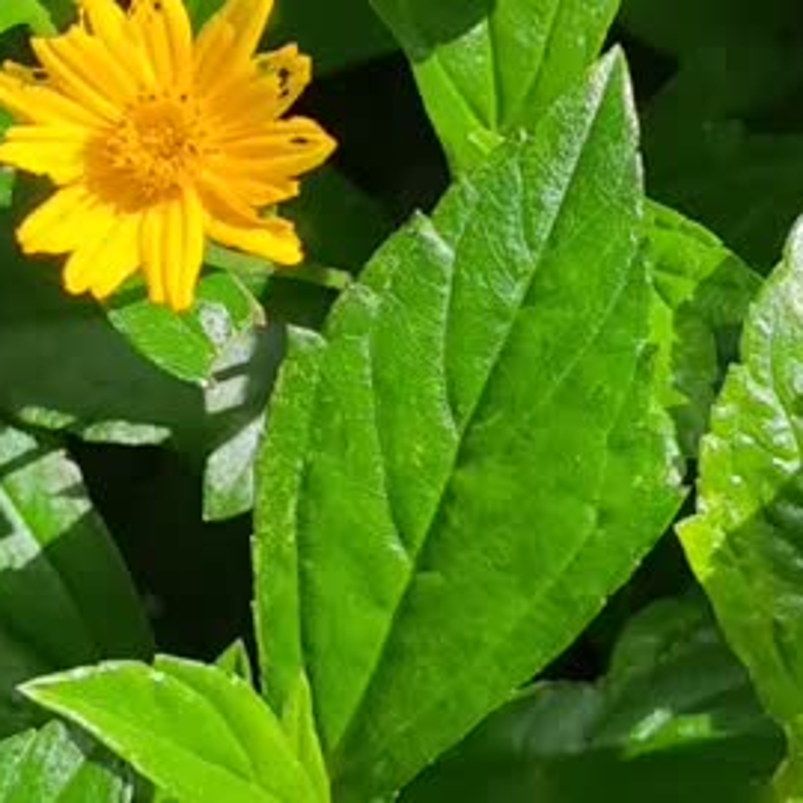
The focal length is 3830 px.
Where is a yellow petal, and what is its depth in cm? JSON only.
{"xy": [185, 248], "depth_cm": 31.3}
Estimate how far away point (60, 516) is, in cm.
33.4
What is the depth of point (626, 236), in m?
0.295
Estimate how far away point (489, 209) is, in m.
0.297
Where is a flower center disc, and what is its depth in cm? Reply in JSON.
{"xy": [147, 153], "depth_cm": 32.0}
